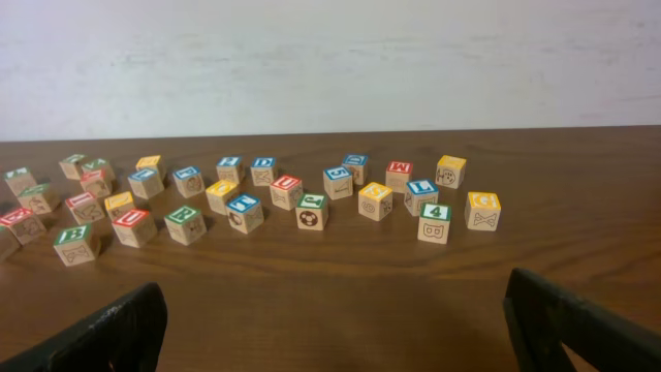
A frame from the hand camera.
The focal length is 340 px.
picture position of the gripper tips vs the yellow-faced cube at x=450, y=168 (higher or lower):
lower
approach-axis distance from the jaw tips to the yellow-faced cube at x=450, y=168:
32.9cm
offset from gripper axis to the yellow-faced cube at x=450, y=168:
right 15.7cm; down 8.9cm
